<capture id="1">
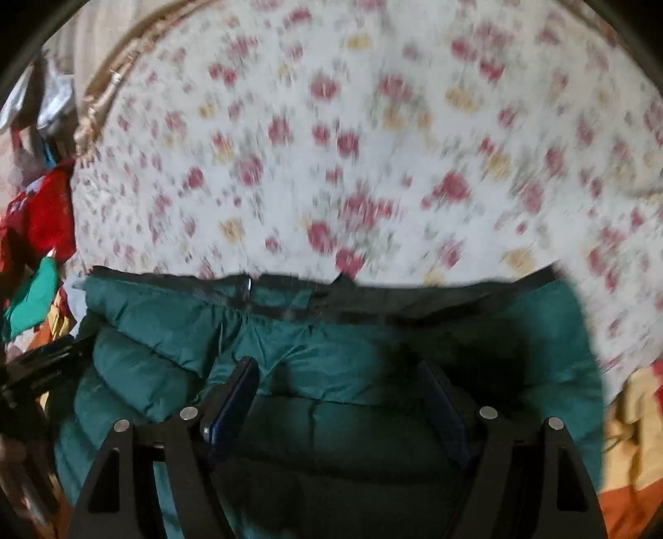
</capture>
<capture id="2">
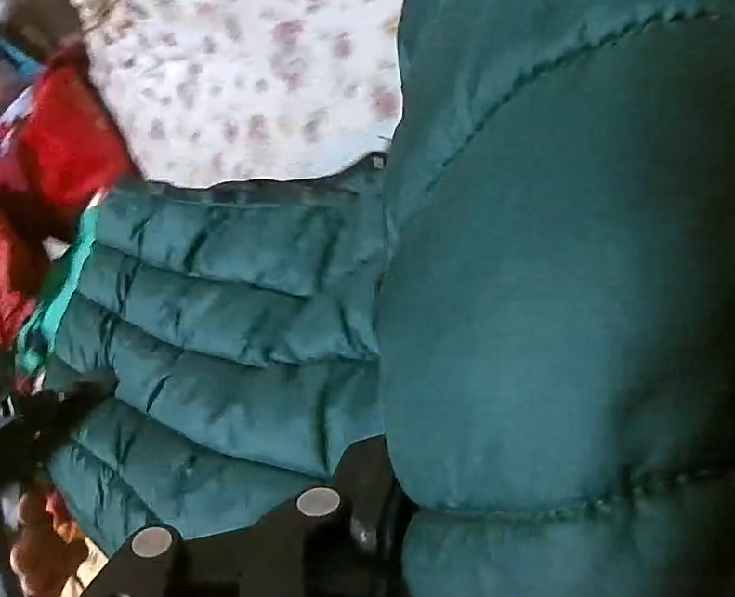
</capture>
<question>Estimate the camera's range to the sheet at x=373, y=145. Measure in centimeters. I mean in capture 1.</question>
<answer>~17.9cm</answer>
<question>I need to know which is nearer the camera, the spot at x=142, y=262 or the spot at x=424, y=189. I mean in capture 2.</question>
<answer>the spot at x=424, y=189</answer>
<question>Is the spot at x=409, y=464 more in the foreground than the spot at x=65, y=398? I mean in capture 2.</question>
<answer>yep</answer>
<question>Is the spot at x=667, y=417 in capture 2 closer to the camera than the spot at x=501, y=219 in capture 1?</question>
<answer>yep</answer>
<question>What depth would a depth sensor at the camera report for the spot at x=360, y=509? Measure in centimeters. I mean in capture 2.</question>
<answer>~8.7cm</answer>
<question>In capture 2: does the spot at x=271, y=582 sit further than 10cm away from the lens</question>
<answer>nope</answer>
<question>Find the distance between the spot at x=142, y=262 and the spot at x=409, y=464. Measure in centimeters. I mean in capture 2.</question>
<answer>~34.6cm</answer>
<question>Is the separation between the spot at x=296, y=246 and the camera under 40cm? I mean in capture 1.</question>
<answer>yep</answer>
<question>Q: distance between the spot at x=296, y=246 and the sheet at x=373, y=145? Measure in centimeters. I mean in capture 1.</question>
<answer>~10.7cm</answer>
